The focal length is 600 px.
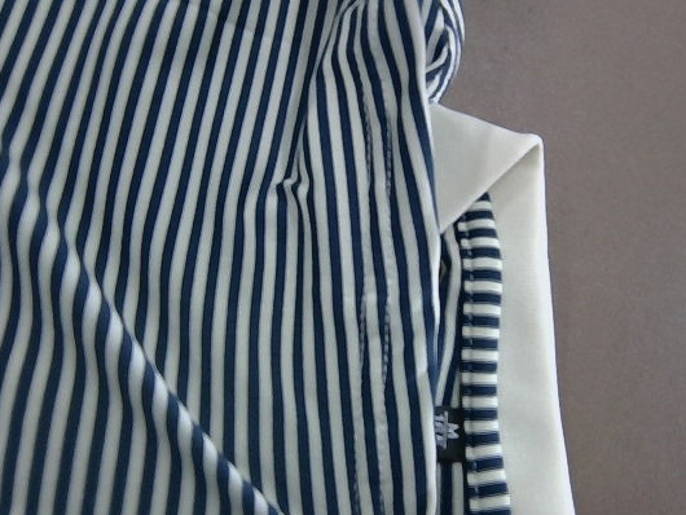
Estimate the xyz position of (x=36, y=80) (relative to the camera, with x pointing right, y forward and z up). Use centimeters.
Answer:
(-8.7, 17.5, 5.1)

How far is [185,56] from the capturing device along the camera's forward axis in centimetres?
18.3

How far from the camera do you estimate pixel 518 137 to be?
7.11 inches

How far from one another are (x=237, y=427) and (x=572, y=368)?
10.4 cm

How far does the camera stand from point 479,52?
0.211 metres

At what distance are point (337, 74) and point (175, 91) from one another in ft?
0.157

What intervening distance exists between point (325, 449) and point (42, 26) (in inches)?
5.75

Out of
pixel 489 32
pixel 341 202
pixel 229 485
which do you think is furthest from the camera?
pixel 489 32

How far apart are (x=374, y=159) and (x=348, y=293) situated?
4.0 centimetres

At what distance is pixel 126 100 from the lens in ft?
0.579

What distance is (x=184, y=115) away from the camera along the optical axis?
6.98 inches

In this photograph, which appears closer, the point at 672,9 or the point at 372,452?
the point at 372,452

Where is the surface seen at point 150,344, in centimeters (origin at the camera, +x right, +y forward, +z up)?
(-5.0, 15.6, -2.3)

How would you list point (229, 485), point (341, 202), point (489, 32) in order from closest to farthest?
point (229, 485), point (341, 202), point (489, 32)

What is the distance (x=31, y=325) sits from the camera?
15.3cm

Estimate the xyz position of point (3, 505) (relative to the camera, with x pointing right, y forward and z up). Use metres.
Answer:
(-0.080, 0.142, -0.059)

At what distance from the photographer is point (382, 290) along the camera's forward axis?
0.163 meters

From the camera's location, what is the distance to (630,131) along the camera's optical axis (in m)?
0.213

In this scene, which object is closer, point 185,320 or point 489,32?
point 185,320

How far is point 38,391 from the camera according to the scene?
0.149 m

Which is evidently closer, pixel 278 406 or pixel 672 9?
pixel 278 406

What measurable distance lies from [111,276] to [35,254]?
1.9 cm

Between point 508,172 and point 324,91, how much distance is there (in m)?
0.061
